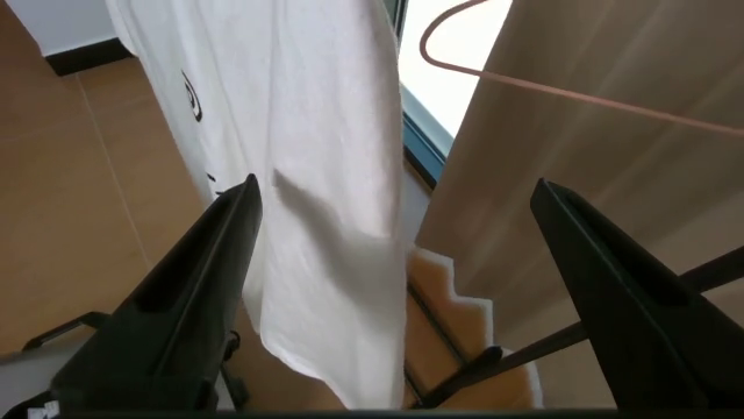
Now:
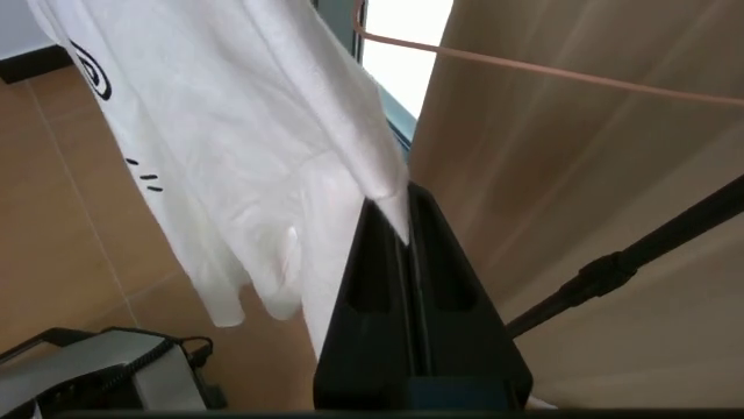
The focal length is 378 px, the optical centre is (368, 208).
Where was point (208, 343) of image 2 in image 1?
[236, 337]
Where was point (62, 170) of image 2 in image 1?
[104, 161]
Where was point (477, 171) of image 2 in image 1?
[507, 189]
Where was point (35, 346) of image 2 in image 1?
[75, 327]
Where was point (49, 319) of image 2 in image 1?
[85, 302]
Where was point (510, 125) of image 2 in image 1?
[546, 147]
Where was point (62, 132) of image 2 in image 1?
[106, 124]
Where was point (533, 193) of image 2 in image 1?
hidden
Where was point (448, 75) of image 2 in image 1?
[486, 94]
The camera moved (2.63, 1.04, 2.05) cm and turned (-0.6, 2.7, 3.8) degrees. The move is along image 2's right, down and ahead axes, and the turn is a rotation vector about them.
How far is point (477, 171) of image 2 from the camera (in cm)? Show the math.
In image 1: (507, 189)
Lens distortion: small
Without the rotation = (507, 189) rotated by (0.6, -2.7, -3.8) degrees = (486, 177)
Parallax in x = 486 - 477 = 9 px, too small to triangulate
Depth by eye ≈ 76.9 cm
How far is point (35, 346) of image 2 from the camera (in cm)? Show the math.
In image 1: (75, 327)
Lens distortion: small
Without the rotation = (75, 327) rotated by (0.6, -2.7, -3.8) degrees = (55, 348)
Parallax in x = 55 - 35 = 20 px
Pixels from centre = 55 - 368 = -313 px
Depth = (focal length * move right - pixels from centre * move ahead) / parallax = (378 * 2.63 - (-313) * 2.05) / 20 = (994.14 - (-641.65)) / 20 = 1635.79 / 20 = 81.8 cm
